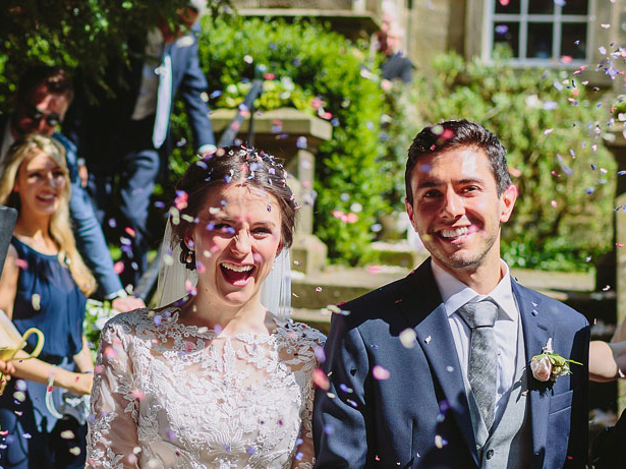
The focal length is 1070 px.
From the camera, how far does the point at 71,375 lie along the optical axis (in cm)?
464

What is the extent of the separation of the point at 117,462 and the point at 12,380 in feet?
5.36

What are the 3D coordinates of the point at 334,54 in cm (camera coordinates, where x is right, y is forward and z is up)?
(15, 865, 142)

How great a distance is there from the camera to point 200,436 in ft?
9.89

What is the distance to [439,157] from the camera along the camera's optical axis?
118 inches

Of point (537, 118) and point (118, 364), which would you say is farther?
point (537, 118)

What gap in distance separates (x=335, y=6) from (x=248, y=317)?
825 cm

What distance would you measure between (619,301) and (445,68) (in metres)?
9.58

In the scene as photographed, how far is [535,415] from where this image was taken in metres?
2.88

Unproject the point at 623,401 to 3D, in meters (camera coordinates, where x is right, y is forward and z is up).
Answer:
(1.47, 5.32, -0.81)

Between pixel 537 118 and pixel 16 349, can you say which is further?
pixel 537 118

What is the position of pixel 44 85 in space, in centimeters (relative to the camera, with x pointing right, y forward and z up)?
(-132, 519, 73)

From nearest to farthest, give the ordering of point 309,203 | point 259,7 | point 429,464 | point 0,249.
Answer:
point 429,464, point 0,249, point 309,203, point 259,7

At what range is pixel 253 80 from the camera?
27.3 feet

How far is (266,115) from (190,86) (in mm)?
573

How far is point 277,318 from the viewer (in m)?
3.32

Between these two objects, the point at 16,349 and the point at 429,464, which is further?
the point at 16,349

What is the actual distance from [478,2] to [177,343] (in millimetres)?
13414

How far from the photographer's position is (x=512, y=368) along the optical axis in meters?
2.98

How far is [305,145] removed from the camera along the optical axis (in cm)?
743

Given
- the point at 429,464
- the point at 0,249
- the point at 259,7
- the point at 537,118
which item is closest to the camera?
the point at 429,464

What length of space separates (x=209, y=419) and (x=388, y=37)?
8409 millimetres

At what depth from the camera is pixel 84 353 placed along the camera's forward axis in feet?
16.3
